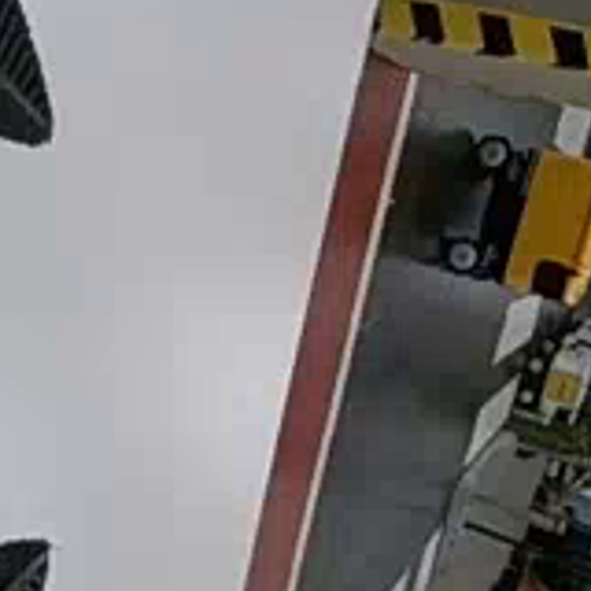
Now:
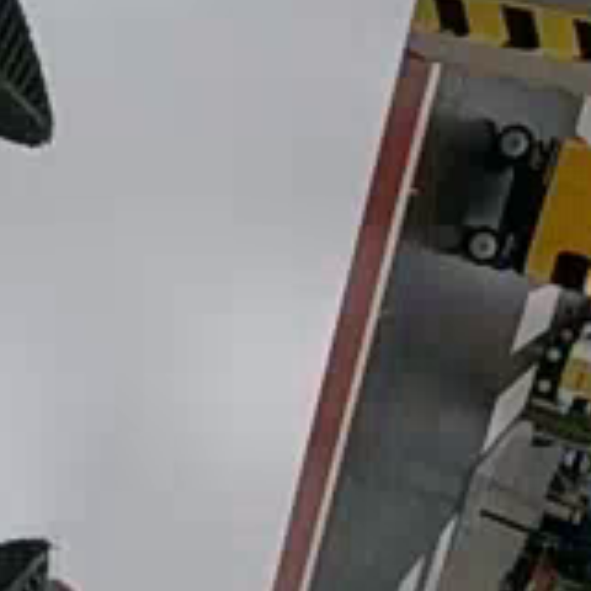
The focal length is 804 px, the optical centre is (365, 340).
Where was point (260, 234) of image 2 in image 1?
[217, 222]
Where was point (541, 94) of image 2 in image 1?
[518, 104]
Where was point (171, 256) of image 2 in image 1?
[118, 241]
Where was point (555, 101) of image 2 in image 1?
[533, 111]
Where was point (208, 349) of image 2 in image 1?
[163, 343]
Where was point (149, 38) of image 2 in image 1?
[85, 1]
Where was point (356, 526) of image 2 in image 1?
[339, 540]
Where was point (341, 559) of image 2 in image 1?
[324, 574]
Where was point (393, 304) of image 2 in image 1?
[373, 315]
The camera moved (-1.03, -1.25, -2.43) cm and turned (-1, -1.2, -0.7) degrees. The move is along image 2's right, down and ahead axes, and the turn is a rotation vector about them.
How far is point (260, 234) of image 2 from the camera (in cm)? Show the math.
Same point in image 1: (217, 222)
Lens distortion: small
With the camera's turn undone = (217, 222) rotated by (1, 1.2, 0.7) degrees = (235, 206)
Disparity in y = 206 − 234 = -28 px
Pixels from centre = 206 − 340 = -134 px
Depth = (focal length × move down − pixels from centre × move ahead) / disparity = (804 × (-1.25) − (-134) × (-2.43)) / (-28) = (-1005 − 325.62) / (-28) = -1330.62 / (-28) = 47.5 cm
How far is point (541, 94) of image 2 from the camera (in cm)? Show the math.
Same point in image 1: (518, 104)
Lens distortion: small
With the camera's turn undone = (518, 104) rotated by (1, 1.2, 0.7) degrees = (539, 90)
Disparity in y = 90 − 94 = -4 px, too small to triangulate
Depth ≈ 476.9 cm
